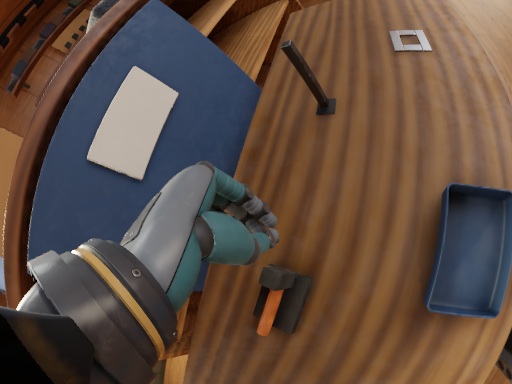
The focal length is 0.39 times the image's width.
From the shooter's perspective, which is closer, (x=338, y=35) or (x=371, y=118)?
(x=371, y=118)

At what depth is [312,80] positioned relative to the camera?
0.930ft

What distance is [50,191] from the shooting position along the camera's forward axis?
10.10 inches

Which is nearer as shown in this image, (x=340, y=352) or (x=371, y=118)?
(x=340, y=352)

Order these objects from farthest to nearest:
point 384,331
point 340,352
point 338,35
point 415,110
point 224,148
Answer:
point 224,148 > point 338,35 > point 415,110 > point 340,352 > point 384,331

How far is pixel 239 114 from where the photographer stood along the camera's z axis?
656mm

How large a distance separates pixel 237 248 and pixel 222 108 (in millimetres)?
582

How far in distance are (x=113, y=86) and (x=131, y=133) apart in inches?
5.09

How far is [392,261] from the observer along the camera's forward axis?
215mm

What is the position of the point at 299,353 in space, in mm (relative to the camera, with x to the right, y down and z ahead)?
(70, 261, 242)

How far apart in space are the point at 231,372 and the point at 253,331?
5.14 inches

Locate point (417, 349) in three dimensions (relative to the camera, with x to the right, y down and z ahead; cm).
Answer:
(21.9, 21.3, 14.3)

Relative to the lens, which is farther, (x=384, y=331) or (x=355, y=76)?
(x=355, y=76)

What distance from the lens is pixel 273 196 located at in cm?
36.9

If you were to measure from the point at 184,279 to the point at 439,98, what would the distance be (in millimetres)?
421

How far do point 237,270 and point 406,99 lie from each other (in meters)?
0.450

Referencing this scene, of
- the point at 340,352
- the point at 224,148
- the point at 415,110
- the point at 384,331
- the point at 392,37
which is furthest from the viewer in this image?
the point at 224,148

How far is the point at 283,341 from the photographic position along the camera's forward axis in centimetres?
26.5

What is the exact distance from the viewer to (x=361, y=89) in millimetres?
313

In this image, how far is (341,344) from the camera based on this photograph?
21.2 centimetres

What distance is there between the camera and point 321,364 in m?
0.214

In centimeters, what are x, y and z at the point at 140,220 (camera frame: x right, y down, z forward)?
(-5.7, 1.4, 8.6)

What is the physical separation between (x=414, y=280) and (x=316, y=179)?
0.735 feet
